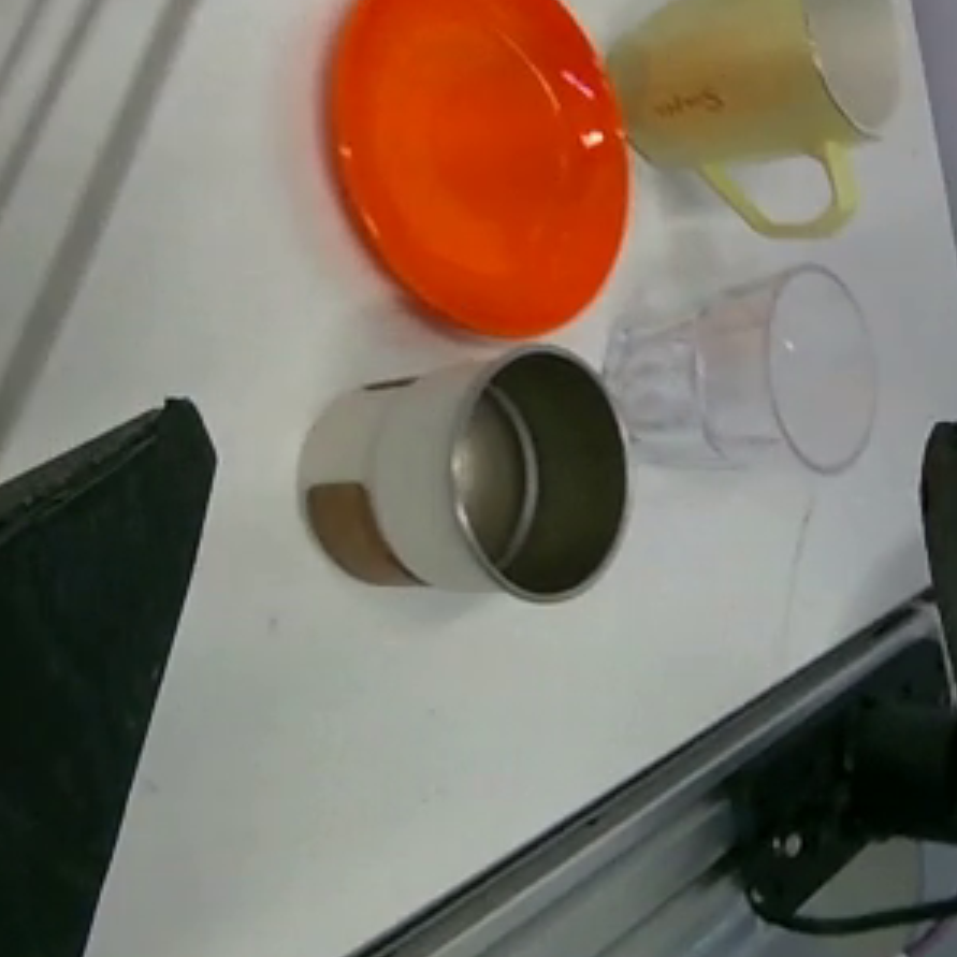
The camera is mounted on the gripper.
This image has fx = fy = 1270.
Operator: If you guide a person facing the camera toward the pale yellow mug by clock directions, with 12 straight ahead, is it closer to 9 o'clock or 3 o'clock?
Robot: 9 o'clock.
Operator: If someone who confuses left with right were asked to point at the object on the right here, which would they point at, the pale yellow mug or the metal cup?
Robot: The metal cup.
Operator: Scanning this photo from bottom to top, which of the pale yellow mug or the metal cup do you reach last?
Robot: The pale yellow mug.
